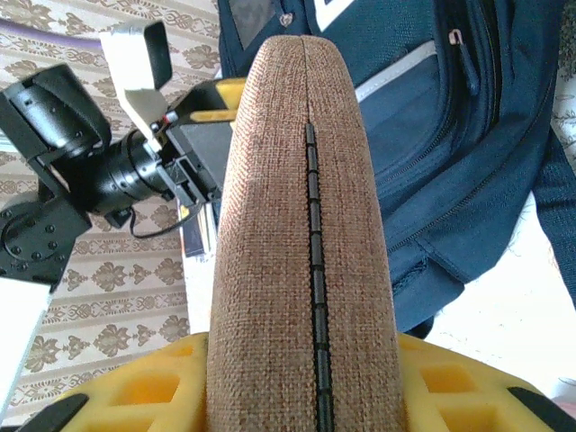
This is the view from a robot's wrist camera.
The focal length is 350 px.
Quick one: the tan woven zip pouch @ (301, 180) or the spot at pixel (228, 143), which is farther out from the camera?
Probably the spot at pixel (228, 143).
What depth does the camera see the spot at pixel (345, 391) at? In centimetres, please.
Looks like 5.6 cm.
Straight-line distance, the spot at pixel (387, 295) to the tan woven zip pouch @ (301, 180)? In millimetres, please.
Roughly 27 mm.
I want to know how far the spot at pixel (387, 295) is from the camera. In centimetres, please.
The spot at pixel (387, 295) sits about 6.5 cm away.
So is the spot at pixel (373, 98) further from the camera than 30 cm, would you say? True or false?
false
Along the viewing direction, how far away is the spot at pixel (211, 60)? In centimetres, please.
67.5 cm.
